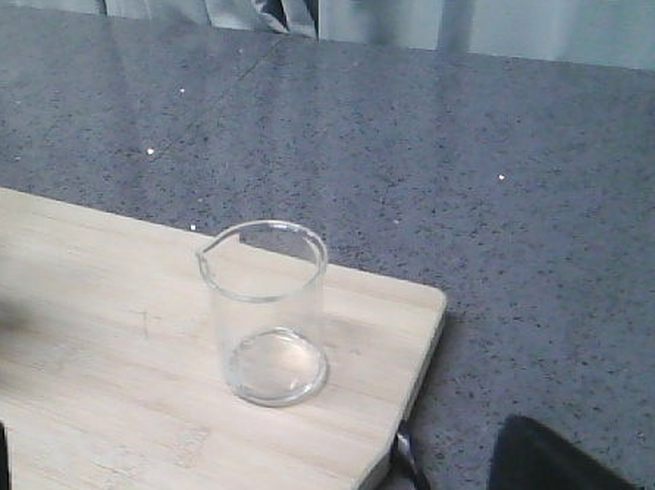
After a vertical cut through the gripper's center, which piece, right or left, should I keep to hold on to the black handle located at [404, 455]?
right
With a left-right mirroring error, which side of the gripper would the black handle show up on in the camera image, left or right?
left
